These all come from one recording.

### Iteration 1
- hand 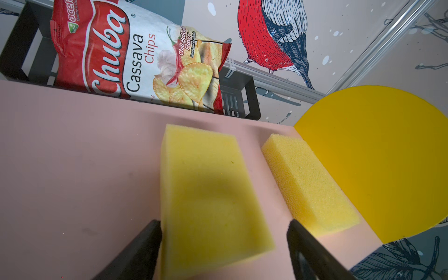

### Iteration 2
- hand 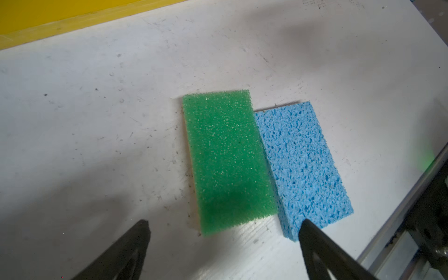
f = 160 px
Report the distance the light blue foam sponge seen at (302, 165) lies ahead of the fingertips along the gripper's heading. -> 7.0 centimeters
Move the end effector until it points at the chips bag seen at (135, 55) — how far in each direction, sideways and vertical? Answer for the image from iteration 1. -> 13.8 centimeters left, 8.3 centimeters up
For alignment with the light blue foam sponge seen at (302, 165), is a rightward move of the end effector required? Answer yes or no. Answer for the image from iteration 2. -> yes
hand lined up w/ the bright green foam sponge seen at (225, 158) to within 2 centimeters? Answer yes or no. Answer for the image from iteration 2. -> yes
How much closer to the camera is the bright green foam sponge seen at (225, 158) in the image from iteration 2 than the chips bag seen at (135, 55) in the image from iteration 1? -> 11.4 centimeters
